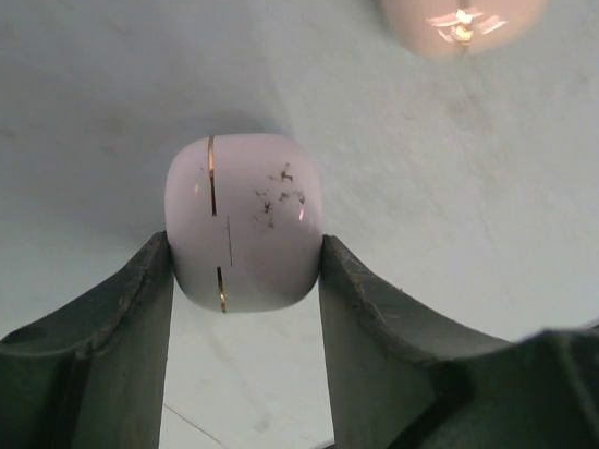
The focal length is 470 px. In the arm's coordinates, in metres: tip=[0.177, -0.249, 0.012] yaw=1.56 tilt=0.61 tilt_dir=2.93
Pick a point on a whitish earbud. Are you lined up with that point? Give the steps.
Whitish earbud: at (244, 209)
Where the gripper would land, going straight down: (251, 244)
Error right in the image ≈ -0.004 m
Error up in the image ≈ 0.017 m
Image right, in the arm's axes = (cos(yaw), sin(yaw)) = (cos(1.56), sin(1.56)) = (0.011, 1.000)
Image up, in the arm's axes = (-sin(yaw), cos(yaw)) = (-1.000, 0.011)
Move = error right × image right + error up × image up = -0.004 × (0.011, 1.000) + 0.017 × (-1.000, 0.011) = (-0.017, -0.004) m
Target = tip + move = (0.177, -0.249) + (-0.017, -0.004) = (0.160, -0.253) m
Distance to move = √((-0.017)² + (-0.004)²) = 0.017 m
Lined up (within 0.02 m)? 0.017 < 0.02, so yes
